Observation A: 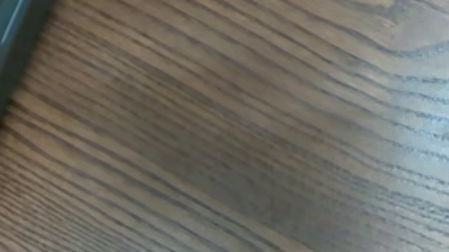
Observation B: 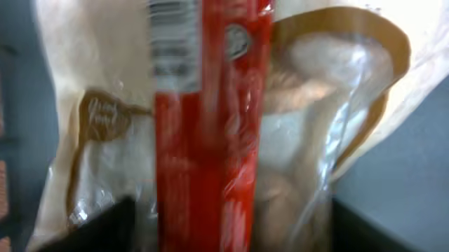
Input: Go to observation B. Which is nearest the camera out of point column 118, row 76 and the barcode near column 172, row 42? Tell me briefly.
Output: The barcode near column 172, row 42 is the nearer one.
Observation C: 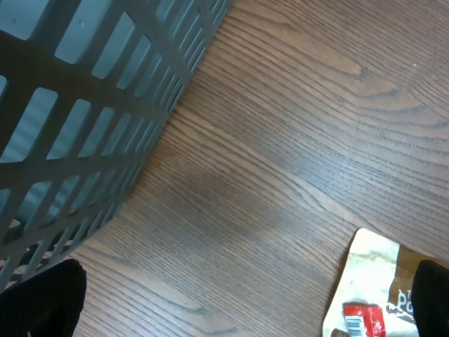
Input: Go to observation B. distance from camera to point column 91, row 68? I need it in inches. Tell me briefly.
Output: It's 3.3 inches away.
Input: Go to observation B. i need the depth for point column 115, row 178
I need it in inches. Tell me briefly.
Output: Roughly 3.3 inches from the viewpoint.
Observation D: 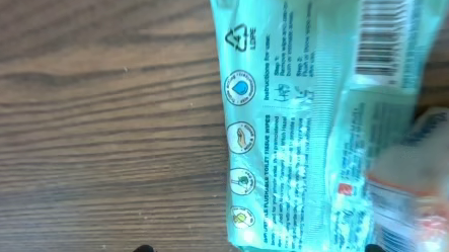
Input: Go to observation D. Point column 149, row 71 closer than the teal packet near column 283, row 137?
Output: no
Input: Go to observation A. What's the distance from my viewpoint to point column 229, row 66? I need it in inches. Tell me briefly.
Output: The depth is 9.3 inches.
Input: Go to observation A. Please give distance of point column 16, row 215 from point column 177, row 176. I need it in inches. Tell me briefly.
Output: 3.3 inches or so.
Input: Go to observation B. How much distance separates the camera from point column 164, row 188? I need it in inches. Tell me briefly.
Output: Roughly 2.6 inches.
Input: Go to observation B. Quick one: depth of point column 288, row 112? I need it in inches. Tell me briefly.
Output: Maybe 3.0 inches.
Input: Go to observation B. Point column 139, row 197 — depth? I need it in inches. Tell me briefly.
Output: It's 3.2 inches away.
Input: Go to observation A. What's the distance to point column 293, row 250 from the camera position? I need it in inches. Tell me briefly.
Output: Maybe 9.3 inches.
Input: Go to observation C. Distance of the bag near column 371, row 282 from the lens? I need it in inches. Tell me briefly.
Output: Looks like 11.1 inches.
